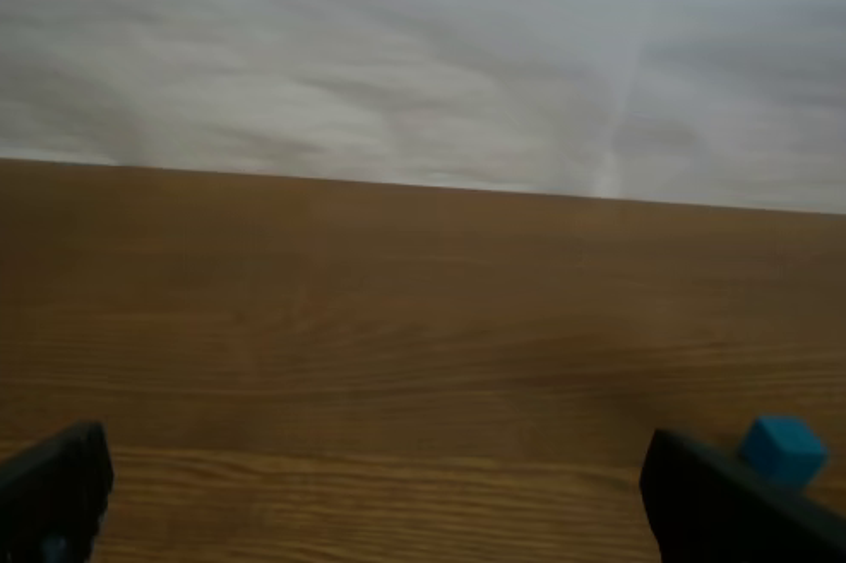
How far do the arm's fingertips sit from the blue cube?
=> Roughly 31.0 cm
